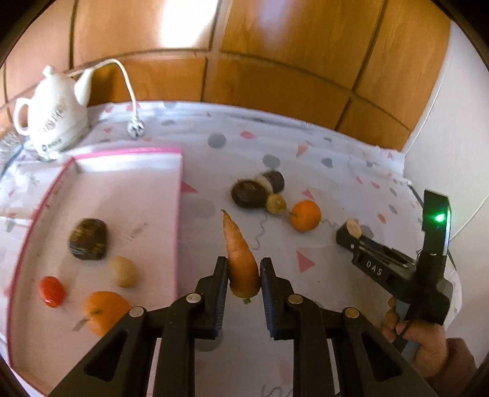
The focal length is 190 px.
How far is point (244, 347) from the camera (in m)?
0.125
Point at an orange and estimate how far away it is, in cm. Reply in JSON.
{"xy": [105, 311], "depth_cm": 8.8}
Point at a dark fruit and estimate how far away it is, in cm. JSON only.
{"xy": [88, 234], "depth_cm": 12.7}
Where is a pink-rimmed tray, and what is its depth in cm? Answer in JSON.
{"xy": [152, 213], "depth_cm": 18.7}
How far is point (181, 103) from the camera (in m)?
0.346
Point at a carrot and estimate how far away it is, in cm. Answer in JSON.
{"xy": [241, 260], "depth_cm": 10.9}
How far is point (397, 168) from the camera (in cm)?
47.3
